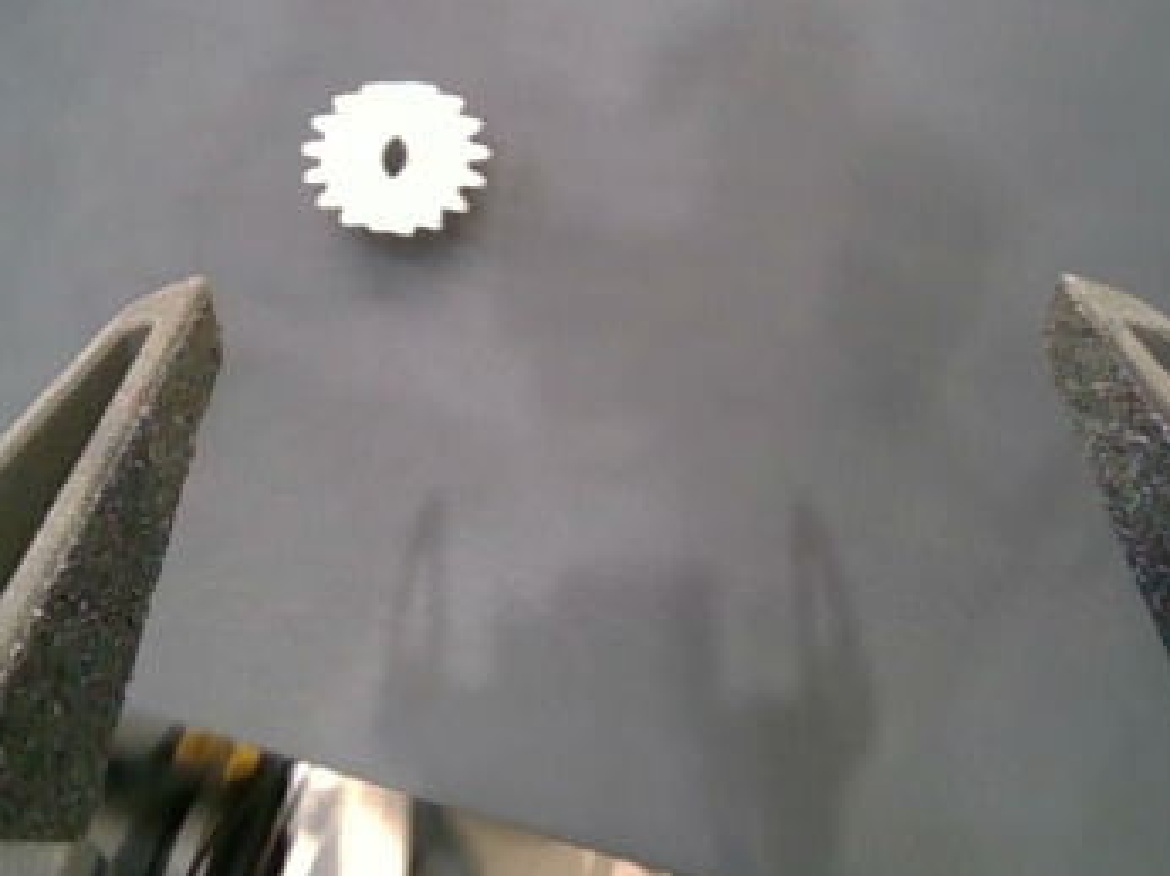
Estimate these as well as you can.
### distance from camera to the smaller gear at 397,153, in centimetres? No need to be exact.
30

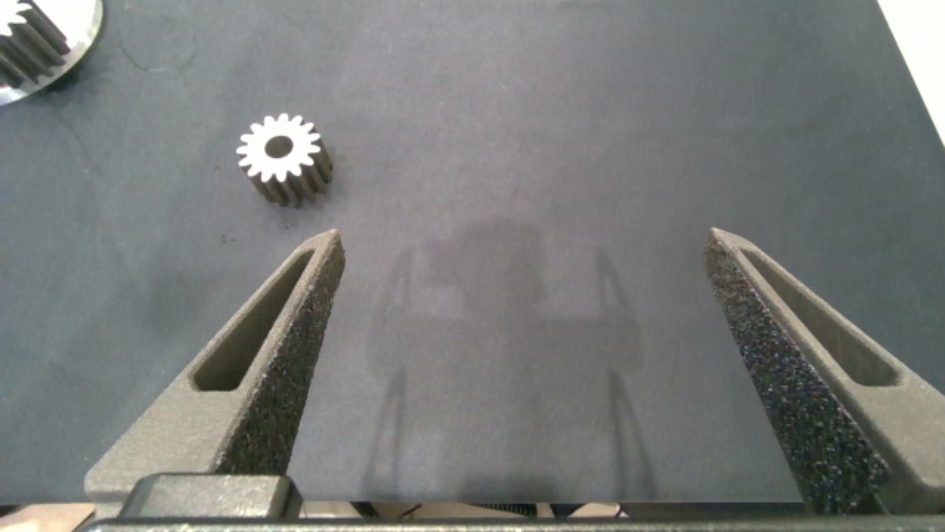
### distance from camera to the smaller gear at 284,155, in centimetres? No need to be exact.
25

